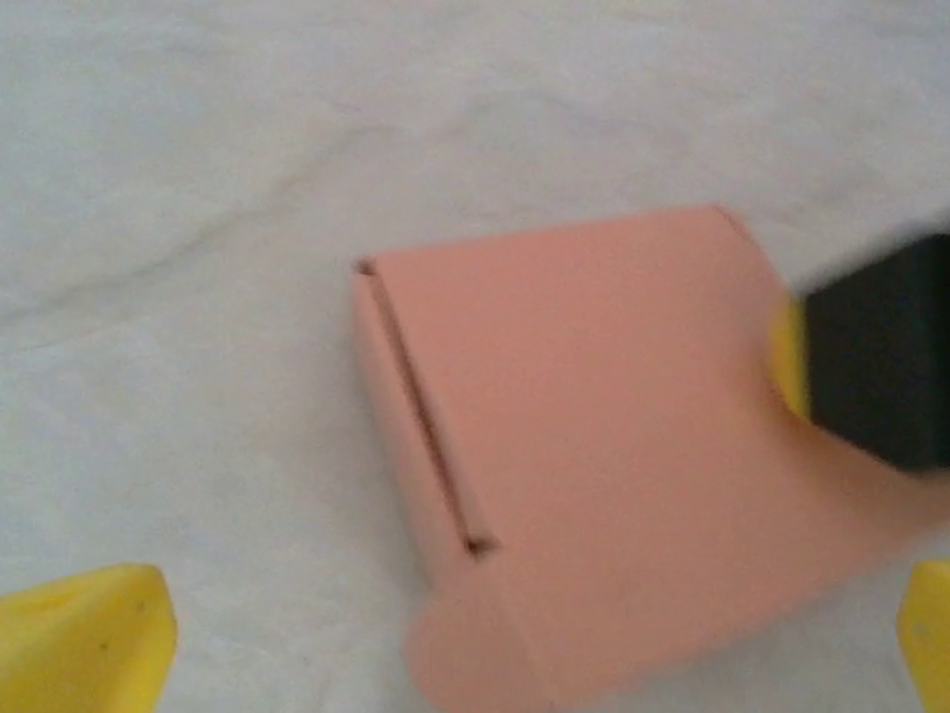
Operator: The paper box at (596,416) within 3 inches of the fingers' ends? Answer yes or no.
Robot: No.
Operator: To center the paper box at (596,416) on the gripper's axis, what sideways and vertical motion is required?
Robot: 0.7 inches right / 1.6 inches down.
